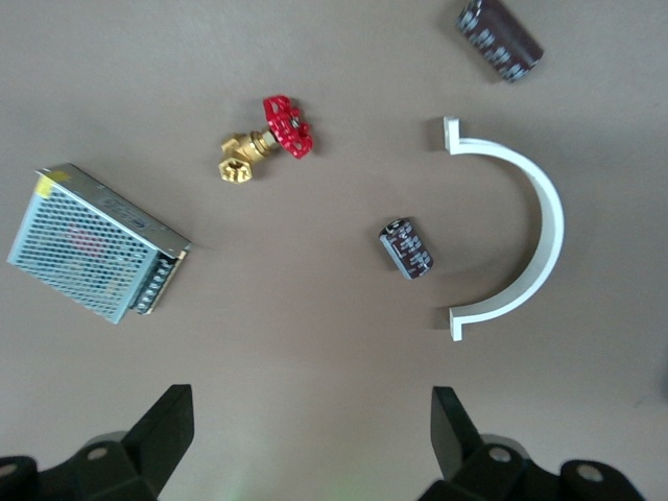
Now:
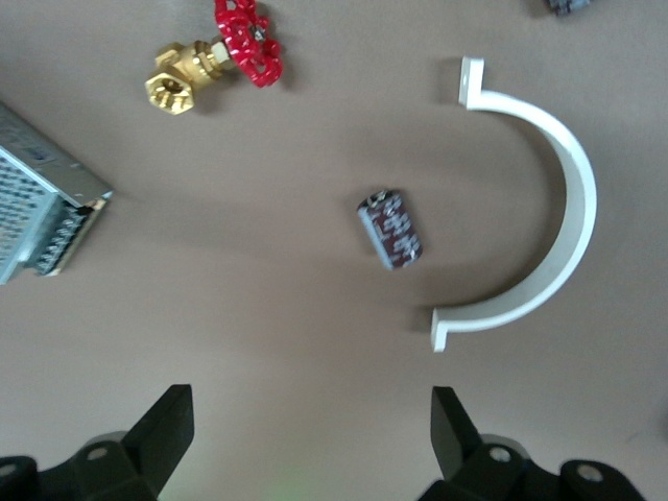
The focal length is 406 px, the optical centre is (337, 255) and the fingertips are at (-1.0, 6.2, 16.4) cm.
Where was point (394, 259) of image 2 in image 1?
[411, 271]
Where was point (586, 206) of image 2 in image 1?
[554, 215]
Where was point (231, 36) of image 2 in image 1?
[278, 129]
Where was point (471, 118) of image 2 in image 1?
[456, 159]
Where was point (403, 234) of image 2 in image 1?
[416, 251]
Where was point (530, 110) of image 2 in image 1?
[499, 149]
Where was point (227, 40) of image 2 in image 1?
[275, 132]
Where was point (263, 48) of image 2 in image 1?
[298, 131]
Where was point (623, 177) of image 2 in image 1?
[583, 190]
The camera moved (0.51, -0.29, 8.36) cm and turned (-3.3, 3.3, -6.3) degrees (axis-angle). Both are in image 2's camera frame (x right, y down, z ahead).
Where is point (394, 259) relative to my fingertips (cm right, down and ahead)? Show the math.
In image 1: (411, 271)
Lens distortion: small
With the camera's turn undone = (411, 271) rotated by (3.3, -3.3, 6.3) degrees = (386, 254)
Parallax in x = 386 − 394 = -8 px, too small to triangulate
Depth ≈ 26.9 cm
Right of the camera = (x − centre x) × depth / focal length = (394 − 337) × 26.9 / 406 = 3.8 cm
Down from the camera = (y − centre y) × depth / focal length = (259 − 255) × 26.9 / 406 = 0.3 cm
Offset = (right, down, depth) − fingertips = (3.8, 0.3, 26.9) − (-1.0, 6.2, 16.4) = (4.8, -5.9, 10.5) cm
Between the fingers? no
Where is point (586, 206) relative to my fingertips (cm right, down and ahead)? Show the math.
In image 1: (554, 215)
Lens distortion: small
With the camera's turn undone = (554, 215) rotated by (3.3, -3.3, 6.3) degrees = (530, 215)
Parallax in x = 530 − 586 = -56 px
Pixels from centre = 530 − 337 = 193 px
Depth = (focal length × move right − pixels from centre × move ahead) / parallax = (406 × 0.51 − 193 × 8.36) / (-56) = (207.06 − 1613.48) / (-56) = -1406.42 / (-56) = 25.1 cm
Right of the camera ≈ 15.6 cm
Down from the camera ≈ -3.0 cm
Offset = (right, down, depth) − fingertips = (15.6, -3.0, 25.1) − (-1.0, 6.2, 16.4) = (16.6, -9.2, 8.7) cm
Between the fingers? no
